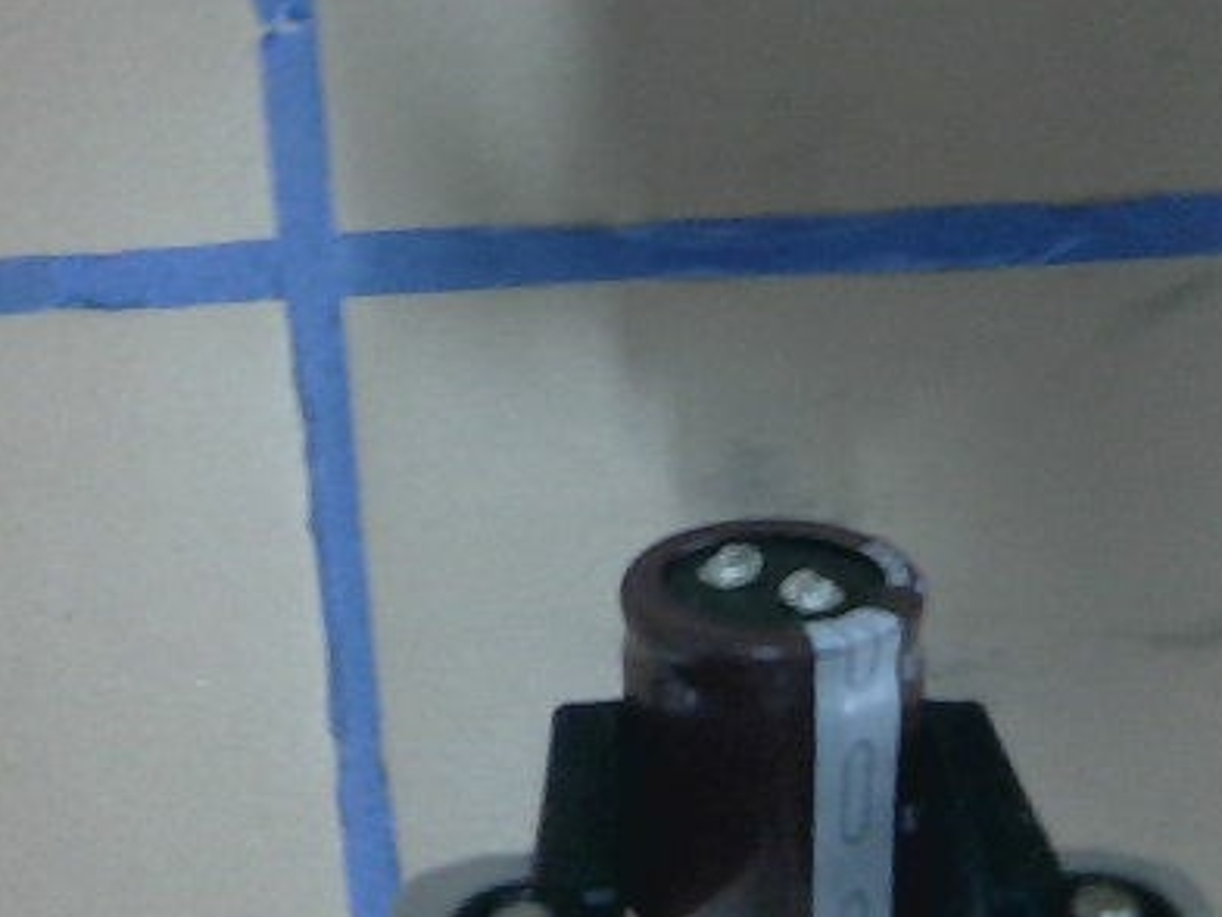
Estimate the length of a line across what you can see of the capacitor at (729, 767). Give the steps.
True size ≈ 2.8 cm
Edges: (625, 767), (902, 767)
Apparent size = 902 - 625 = 277 px
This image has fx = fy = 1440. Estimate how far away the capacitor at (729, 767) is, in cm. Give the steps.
Distance from the camera = focal length · true size / apparent size = 1440 · 2.8 / 277 = 14.6 cm
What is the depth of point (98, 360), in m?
0.249
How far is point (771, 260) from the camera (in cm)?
24.5
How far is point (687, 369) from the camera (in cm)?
24.9
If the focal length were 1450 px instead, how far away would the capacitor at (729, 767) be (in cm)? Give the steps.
Distance from the camera = focal length · true size / apparent size = 1450 · 2.8 / 277 = 14.7 cm
